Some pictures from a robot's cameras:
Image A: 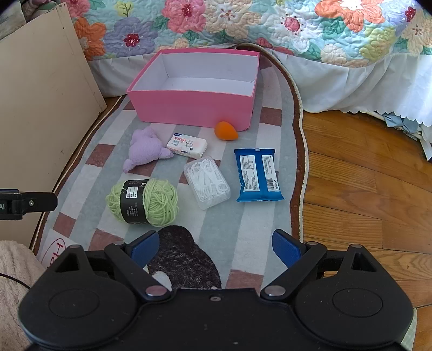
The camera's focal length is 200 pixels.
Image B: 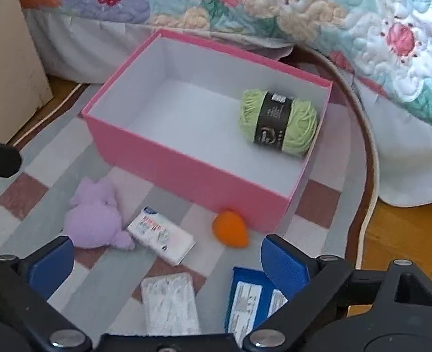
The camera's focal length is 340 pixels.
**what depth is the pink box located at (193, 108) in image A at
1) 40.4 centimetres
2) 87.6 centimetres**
1) 40.4 centimetres

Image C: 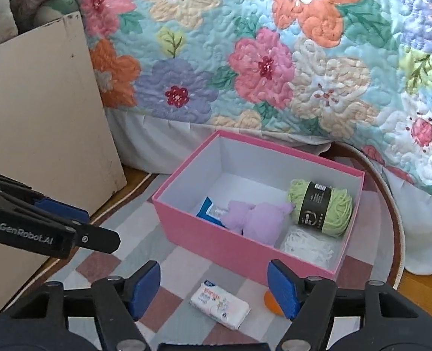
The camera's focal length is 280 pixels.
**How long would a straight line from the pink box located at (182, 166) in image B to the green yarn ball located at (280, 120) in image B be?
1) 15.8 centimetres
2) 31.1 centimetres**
1) 15.8 centimetres

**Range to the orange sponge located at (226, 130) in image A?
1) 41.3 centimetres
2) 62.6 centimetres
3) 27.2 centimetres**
1) 41.3 centimetres

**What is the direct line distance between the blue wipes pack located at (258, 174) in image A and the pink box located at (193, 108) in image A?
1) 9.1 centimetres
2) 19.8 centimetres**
2) 19.8 centimetres

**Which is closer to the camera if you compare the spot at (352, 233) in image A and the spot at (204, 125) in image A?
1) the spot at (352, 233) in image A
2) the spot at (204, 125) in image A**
1) the spot at (352, 233) in image A

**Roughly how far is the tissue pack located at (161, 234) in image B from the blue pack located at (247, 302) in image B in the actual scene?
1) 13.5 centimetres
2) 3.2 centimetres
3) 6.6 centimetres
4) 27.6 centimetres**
1) 13.5 centimetres

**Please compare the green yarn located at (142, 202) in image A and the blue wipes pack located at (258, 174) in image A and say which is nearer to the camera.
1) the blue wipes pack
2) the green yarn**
2) the green yarn

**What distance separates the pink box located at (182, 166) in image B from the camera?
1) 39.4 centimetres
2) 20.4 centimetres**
1) 39.4 centimetres

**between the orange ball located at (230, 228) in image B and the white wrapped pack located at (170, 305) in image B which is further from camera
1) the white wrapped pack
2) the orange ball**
2) the orange ball

